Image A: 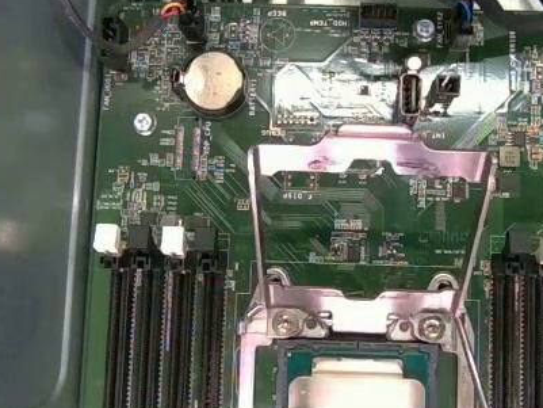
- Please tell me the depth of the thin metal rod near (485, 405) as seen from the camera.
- 0.163 m
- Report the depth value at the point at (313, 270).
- 0.177 m
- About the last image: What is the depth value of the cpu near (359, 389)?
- 0.160 m
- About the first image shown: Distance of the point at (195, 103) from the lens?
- 0.182 m
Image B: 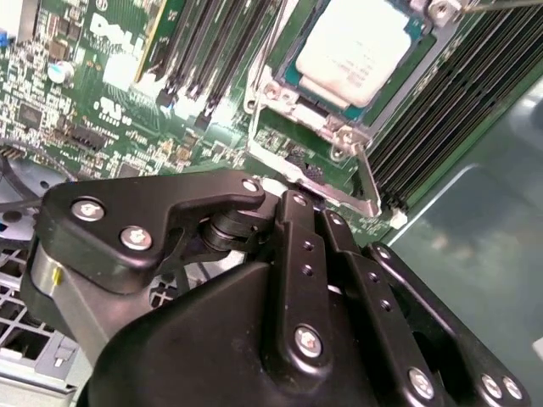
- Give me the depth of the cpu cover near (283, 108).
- 0.174 m
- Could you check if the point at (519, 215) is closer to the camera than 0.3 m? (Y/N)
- Y
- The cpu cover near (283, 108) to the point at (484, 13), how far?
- 0.102 m
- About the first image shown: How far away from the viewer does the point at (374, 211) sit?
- 0.177 m
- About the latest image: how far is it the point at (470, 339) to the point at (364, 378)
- 0.042 m
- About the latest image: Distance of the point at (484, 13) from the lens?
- 0.153 m
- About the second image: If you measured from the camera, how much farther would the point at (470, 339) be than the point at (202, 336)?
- 0.030 m
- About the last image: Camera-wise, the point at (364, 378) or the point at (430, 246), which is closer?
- The point at (364, 378)
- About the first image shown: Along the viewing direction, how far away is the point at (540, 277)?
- 0.164 m
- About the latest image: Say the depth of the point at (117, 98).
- 0.176 m
